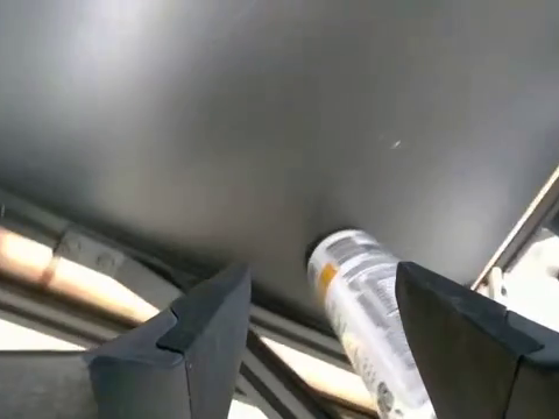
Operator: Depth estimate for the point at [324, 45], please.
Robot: 23.8 centimeters
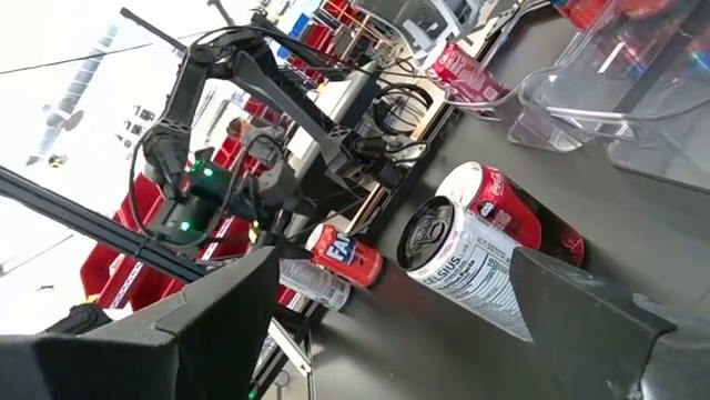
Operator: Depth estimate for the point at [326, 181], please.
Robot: 108.8 centimeters
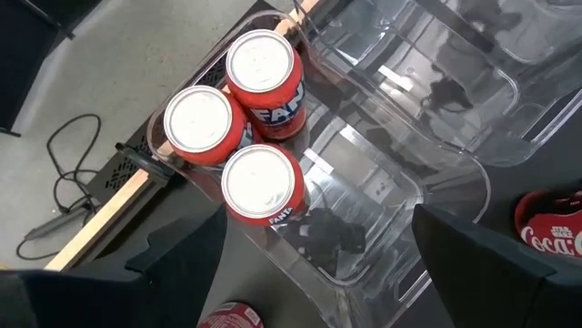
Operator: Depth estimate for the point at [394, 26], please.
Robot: 36.8 centimeters
